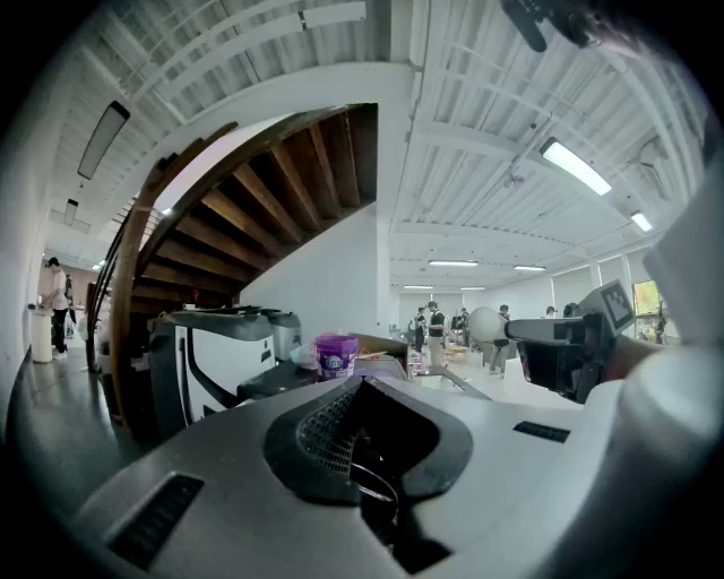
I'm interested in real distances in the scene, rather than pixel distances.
Input: need distance pixel x=238, y=343 to pixel x=303, y=399
Output: Roughly 823 mm
Input: I'd like the distance from the camera to pixel x=319, y=321.
Output: Roughly 1882 mm
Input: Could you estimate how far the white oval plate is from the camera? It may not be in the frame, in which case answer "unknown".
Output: unknown
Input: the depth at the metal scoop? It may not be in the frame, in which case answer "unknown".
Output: unknown
